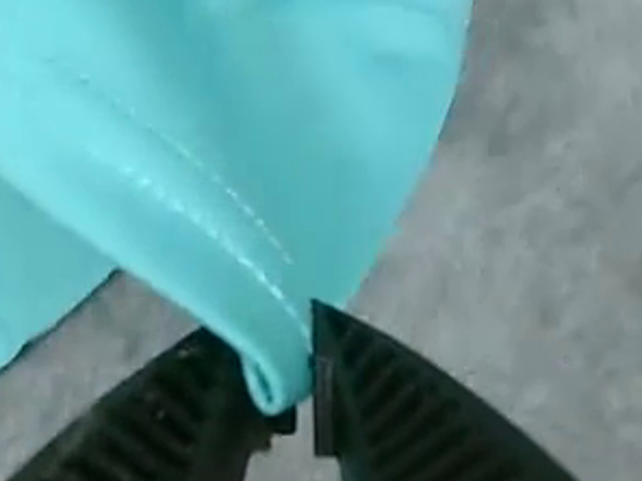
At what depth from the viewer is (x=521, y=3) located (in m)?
0.267

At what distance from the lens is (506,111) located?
0.275 meters

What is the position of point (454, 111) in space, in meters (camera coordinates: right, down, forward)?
(0.037, -0.036, 0.271)

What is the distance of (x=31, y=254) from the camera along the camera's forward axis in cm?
24.3

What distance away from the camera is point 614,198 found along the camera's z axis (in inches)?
11.43

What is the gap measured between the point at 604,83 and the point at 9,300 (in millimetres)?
172

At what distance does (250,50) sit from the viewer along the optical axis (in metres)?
0.233

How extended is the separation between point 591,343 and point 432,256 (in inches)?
2.40

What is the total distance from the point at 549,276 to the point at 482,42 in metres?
0.074

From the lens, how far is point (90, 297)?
0.255m

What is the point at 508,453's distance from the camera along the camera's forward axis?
0.103 m

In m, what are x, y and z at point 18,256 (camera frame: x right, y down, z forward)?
(-0.073, 0.004, 0.242)

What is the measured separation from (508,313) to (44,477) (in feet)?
0.692

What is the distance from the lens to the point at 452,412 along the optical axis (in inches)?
4.35

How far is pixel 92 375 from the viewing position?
0.268m

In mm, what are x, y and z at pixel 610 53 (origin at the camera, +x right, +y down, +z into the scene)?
(83, -54, 277)
